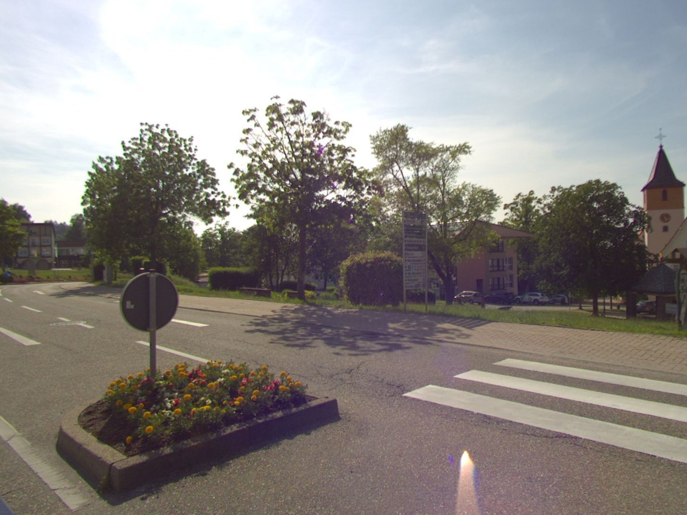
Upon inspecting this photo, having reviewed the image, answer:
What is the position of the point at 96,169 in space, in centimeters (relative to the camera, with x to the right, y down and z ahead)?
(-1721, -594, 3424)

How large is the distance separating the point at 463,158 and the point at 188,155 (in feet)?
86.4

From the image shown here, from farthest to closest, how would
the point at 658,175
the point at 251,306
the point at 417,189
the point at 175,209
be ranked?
the point at 658,175 > the point at 417,189 > the point at 175,209 > the point at 251,306

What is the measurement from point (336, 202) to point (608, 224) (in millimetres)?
30491

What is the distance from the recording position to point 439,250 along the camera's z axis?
40.5 meters

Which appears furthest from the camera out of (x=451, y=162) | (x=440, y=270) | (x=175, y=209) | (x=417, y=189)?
(x=451, y=162)

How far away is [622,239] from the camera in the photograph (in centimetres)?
3563

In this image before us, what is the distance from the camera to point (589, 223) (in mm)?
37459

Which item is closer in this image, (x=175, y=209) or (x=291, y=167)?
(x=291, y=167)

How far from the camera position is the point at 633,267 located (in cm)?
3464

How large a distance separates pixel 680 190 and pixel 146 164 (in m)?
77.2

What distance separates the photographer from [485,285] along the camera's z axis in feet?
241

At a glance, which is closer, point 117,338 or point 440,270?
point 117,338

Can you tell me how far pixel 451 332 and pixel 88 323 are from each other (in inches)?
375

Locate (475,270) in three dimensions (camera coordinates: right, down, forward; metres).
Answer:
(20.19, 1.88, 72.63)

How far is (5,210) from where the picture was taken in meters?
66.4

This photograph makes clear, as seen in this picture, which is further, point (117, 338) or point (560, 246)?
point (560, 246)

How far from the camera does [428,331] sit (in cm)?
994

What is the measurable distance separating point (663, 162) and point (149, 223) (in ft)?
259

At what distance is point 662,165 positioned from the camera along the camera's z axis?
75.9 meters

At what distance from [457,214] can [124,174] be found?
28.9 m

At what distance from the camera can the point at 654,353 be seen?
278 inches

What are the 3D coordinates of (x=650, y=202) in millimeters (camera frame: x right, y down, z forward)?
(49451, -8647, 75420)
